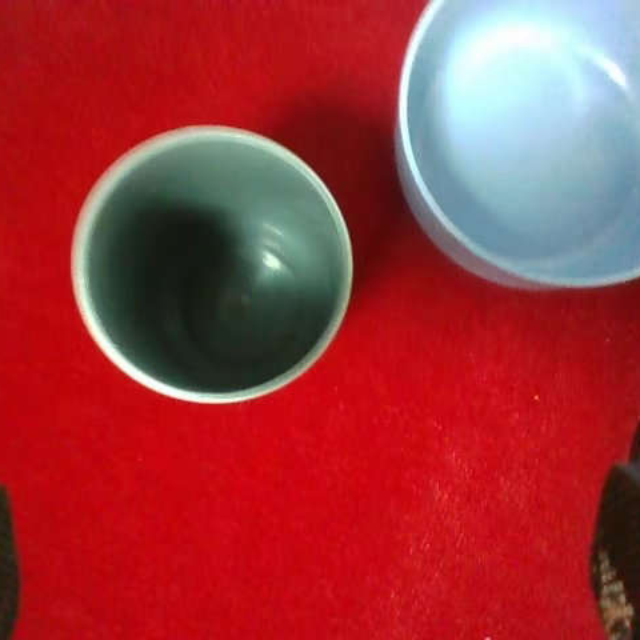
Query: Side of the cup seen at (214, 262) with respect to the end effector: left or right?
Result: Left, I think.
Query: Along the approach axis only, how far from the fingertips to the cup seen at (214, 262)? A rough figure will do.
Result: The cup seen at (214, 262) is 7 in ahead.
